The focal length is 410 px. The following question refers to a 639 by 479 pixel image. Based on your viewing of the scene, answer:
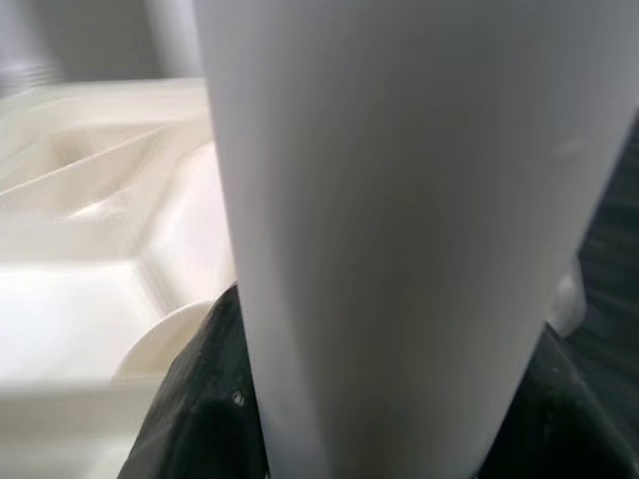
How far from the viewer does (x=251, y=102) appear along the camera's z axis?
0.049 metres

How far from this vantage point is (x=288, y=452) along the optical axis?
6.0 centimetres

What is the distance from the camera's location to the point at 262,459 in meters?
0.062

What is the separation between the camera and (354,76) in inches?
1.77

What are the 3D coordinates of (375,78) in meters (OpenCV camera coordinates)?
(0.006, -0.017, 0.045)

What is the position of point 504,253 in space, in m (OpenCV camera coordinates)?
(0.024, 0.003, 0.052)

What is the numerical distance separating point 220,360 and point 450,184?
0.140 feet

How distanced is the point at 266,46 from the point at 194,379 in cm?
4.7

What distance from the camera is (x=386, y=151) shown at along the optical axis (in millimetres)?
47

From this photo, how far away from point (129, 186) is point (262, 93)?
0.977 feet

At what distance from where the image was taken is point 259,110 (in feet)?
0.160

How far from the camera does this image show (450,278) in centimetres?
5.3

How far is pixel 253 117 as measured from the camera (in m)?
0.050

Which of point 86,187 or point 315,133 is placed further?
point 86,187

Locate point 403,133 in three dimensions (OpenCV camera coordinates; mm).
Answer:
(9, -12, 46)

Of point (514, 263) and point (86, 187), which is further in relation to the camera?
point (86, 187)

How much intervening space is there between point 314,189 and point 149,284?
0.187 m

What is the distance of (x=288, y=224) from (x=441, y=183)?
0.020 metres

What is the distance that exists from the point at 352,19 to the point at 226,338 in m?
0.050

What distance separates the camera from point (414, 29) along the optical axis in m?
0.042

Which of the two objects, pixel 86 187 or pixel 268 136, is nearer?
pixel 268 136
